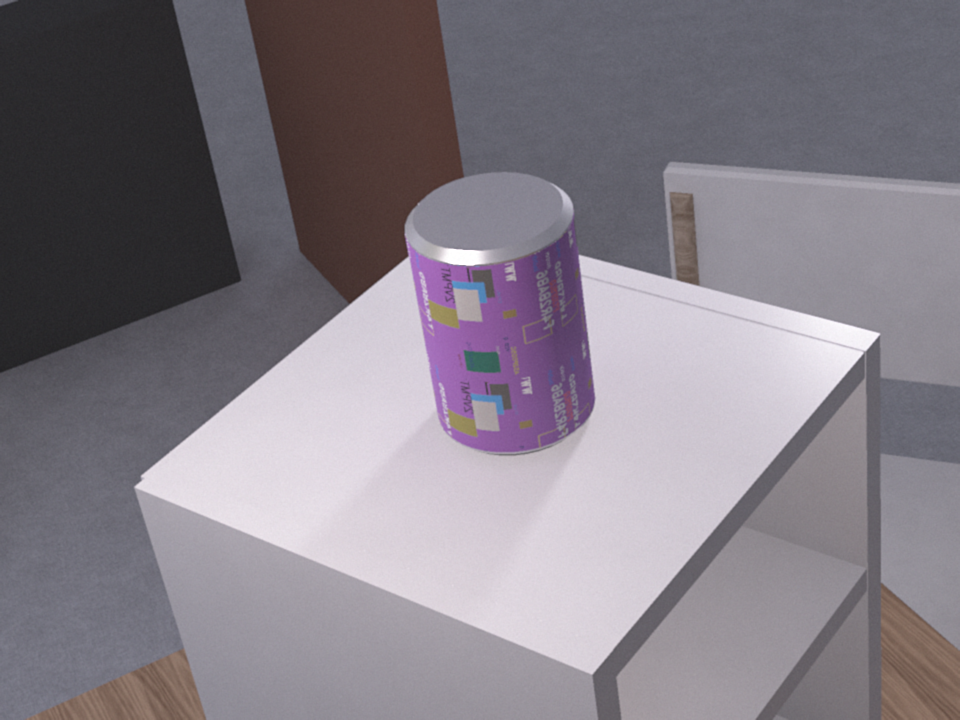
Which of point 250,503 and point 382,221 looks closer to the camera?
point 250,503

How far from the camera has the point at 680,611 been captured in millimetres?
917

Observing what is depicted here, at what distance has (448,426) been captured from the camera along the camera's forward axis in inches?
32.42

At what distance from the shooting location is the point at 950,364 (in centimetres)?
208.2

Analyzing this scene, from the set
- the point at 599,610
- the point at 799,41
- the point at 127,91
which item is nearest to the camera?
the point at 599,610

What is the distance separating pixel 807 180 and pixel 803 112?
1.943m

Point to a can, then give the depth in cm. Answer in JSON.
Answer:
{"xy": [502, 312], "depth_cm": 76.8}

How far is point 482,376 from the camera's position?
0.789 m

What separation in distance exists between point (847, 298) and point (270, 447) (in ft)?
4.416

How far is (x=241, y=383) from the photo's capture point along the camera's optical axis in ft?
10.938

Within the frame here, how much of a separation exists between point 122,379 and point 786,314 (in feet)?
8.693

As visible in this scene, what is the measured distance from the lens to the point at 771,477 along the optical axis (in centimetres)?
79.4

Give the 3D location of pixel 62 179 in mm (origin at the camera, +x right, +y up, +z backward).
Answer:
(-775, 335, -3338)

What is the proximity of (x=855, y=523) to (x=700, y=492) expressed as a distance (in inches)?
6.52

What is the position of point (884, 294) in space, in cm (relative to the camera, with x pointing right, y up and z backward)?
(46.3, 7.5, -205.9)

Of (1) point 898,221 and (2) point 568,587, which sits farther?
(1) point 898,221

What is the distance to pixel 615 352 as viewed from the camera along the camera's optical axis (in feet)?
2.863

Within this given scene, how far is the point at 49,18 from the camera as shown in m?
3.224
